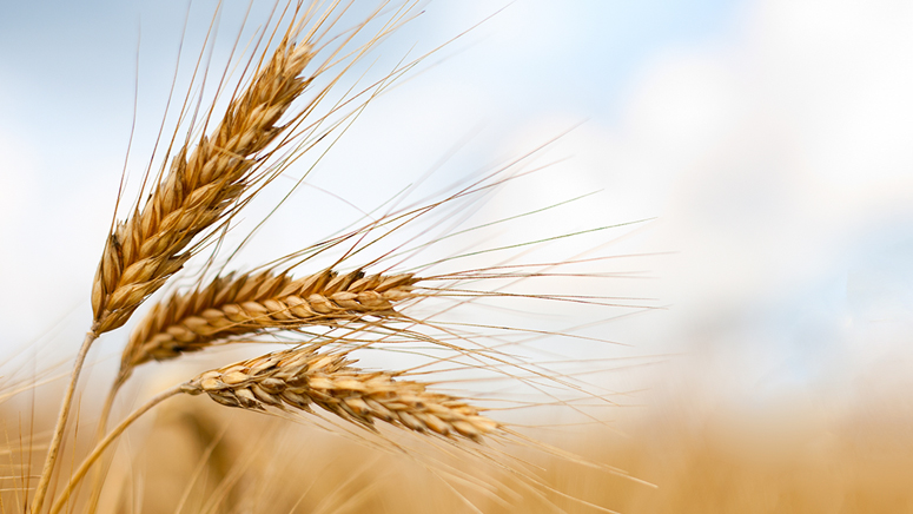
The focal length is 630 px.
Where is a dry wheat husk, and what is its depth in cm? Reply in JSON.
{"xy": [341, 394], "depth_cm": 15.9}
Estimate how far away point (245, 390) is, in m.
0.16
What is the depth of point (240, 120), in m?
0.18
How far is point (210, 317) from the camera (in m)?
0.20
